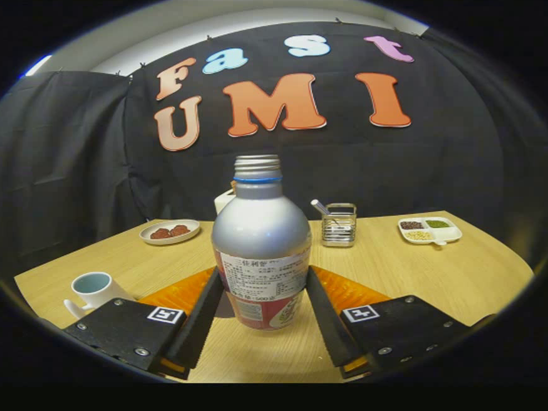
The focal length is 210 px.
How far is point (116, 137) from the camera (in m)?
0.826
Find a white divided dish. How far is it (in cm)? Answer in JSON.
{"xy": [429, 230], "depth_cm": 37.5}
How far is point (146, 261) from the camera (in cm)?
45.9
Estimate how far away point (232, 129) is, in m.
0.764
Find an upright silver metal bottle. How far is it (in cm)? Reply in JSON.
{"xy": [261, 241], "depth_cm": 10.5}
